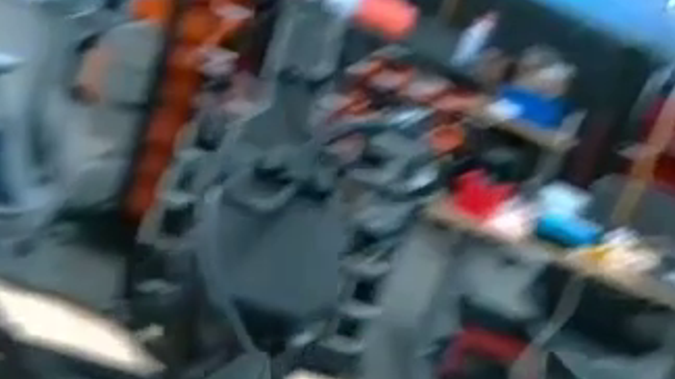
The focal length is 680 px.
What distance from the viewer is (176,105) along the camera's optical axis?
2.467 m

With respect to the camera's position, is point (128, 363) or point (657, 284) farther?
point (657, 284)

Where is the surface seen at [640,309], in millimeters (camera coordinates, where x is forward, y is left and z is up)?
(2803, -1286, -510)

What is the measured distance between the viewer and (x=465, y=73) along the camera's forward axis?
7.249 ft

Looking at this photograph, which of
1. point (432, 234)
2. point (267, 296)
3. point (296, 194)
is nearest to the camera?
point (267, 296)

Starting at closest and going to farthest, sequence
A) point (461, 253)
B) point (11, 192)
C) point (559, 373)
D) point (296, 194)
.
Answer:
1. point (559, 373)
2. point (296, 194)
3. point (11, 192)
4. point (461, 253)

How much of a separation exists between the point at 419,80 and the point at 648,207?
1476mm

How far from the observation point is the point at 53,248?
246.5 centimetres

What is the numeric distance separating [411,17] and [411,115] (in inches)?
11.62

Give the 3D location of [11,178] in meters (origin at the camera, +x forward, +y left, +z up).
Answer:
(1.993, 0.961, 0.030)

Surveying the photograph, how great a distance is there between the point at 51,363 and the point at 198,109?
72.55 inches

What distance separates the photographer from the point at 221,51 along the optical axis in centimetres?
224.0

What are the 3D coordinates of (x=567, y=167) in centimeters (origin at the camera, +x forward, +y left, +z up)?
(449.6, -152.6, 13.6)

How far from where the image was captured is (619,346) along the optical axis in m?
2.812

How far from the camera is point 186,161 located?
229.9 centimetres

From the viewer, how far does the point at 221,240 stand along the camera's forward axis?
0.886ft

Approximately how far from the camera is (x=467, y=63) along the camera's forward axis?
2.204m

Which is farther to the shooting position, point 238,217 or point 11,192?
point 11,192

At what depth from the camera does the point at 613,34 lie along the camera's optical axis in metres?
4.368

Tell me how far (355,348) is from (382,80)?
0.937 meters

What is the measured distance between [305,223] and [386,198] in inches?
76.56

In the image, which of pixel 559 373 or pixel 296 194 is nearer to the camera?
pixel 559 373

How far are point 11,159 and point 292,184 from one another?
76.74 inches
